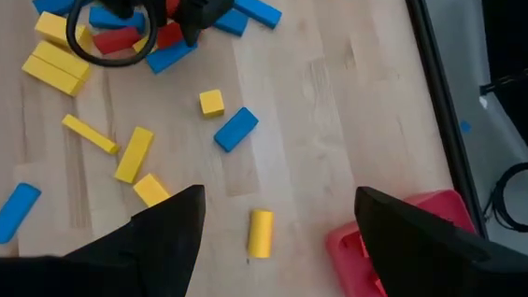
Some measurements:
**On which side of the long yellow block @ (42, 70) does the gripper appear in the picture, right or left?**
right

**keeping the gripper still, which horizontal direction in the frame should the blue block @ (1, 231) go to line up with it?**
right

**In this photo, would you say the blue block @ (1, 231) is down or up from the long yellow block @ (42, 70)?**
down

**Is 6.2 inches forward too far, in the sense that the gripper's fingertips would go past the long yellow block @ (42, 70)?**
No.

